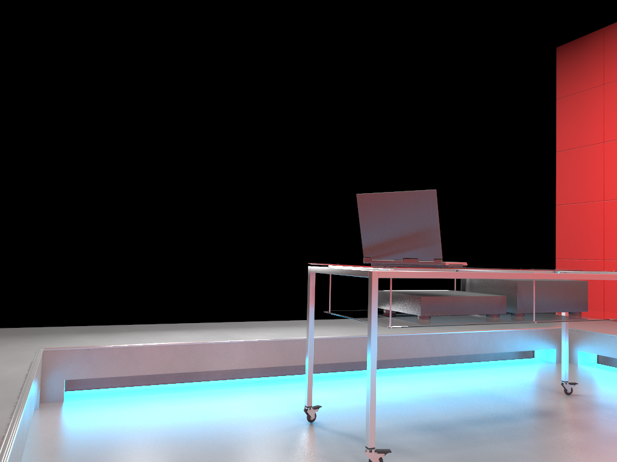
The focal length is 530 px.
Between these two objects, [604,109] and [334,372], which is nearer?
[334,372]

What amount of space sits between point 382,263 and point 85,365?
153cm

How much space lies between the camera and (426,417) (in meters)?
2.43

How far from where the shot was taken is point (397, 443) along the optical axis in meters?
2.07

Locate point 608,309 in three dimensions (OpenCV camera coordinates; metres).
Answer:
(2.49, 0.65, 4.44)

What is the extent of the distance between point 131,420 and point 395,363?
71.5 inches

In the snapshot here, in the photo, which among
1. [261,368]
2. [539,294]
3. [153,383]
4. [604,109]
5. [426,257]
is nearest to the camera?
[426,257]

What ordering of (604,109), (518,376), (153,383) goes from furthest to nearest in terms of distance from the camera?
(604,109) > (518,376) > (153,383)

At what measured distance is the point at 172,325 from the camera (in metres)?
3.44

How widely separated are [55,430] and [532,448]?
187 centimetres

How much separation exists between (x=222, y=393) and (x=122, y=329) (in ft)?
2.77

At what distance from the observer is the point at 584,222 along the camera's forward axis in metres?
4.68

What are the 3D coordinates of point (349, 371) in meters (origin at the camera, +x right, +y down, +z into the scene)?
(0.26, 0.89, 3.37)

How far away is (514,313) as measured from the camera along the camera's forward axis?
230 cm

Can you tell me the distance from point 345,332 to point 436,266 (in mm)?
1354

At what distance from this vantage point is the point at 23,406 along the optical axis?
1575 millimetres

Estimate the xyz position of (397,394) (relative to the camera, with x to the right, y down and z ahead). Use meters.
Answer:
(0.47, 0.87, 2.82)

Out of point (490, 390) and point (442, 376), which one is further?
point (442, 376)

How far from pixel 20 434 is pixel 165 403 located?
111 centimetres

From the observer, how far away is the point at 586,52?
15.5 feet

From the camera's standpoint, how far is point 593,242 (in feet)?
15.1

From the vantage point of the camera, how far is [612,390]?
3.04 metres

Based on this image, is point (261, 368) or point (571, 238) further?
point (571, 238)
